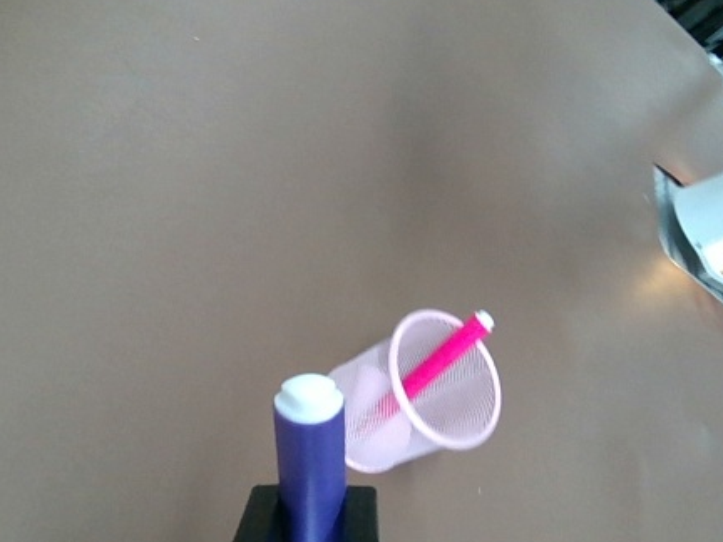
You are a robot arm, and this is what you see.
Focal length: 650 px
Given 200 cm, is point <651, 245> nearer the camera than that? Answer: yes
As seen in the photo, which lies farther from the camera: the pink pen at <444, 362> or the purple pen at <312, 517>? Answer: the pink pen
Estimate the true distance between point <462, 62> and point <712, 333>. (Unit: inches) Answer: about 19 in
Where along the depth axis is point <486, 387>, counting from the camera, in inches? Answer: about 18 in
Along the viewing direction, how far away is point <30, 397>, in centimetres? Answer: about 36 cm
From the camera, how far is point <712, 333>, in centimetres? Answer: about 87 cm
